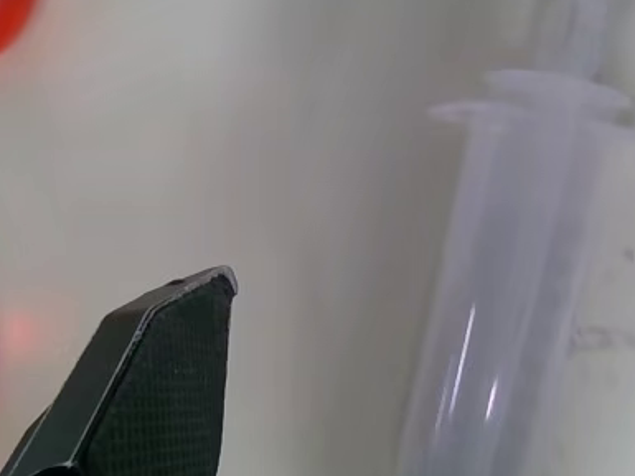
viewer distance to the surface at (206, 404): 3.6 inches.
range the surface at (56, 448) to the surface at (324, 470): 4.6 inches.
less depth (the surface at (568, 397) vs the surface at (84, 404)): The surface at (84, 404).
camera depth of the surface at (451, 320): 6.2 inches.
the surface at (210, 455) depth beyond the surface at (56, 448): 1.0 inches.
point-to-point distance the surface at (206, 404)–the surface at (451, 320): 3.3 inches.
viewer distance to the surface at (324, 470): 6.7 inches.
